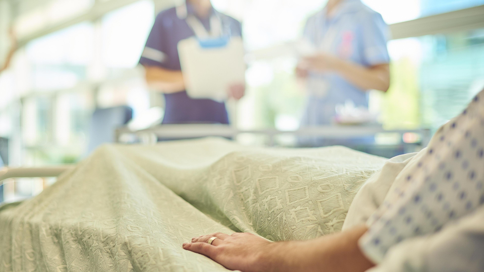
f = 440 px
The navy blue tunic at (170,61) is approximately 0.47 m in width.
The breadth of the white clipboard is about 0.23 m.
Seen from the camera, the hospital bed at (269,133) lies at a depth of 1.53 m.
